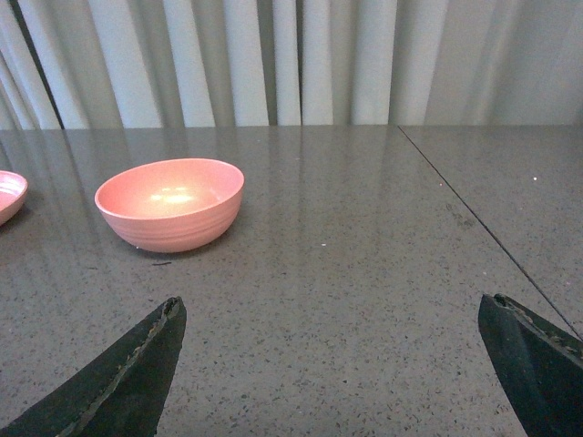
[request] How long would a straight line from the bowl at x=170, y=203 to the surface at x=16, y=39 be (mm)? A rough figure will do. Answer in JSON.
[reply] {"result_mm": 519}
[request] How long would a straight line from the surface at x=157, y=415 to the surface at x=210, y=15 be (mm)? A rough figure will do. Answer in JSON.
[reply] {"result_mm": 700}
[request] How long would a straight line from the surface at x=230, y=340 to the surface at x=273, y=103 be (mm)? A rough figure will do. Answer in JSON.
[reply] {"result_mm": 573}
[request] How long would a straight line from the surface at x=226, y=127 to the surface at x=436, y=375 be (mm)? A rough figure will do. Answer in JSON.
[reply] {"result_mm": 609}
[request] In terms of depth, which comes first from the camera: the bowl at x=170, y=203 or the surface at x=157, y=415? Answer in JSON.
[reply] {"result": "surface at x=157, y=415"}
